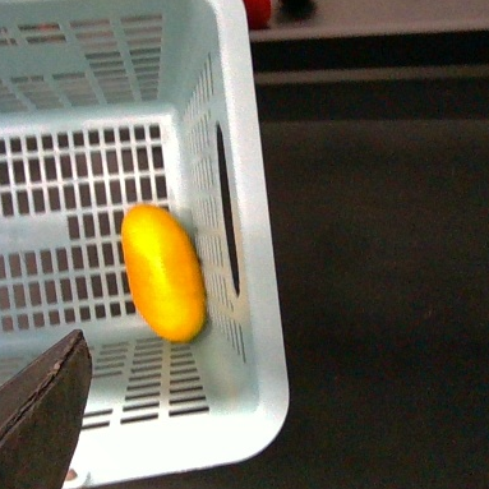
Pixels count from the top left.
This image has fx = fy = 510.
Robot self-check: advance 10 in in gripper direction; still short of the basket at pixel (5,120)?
yes

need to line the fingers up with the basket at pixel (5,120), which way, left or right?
left

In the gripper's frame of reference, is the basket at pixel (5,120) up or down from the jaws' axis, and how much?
down 2.7 in

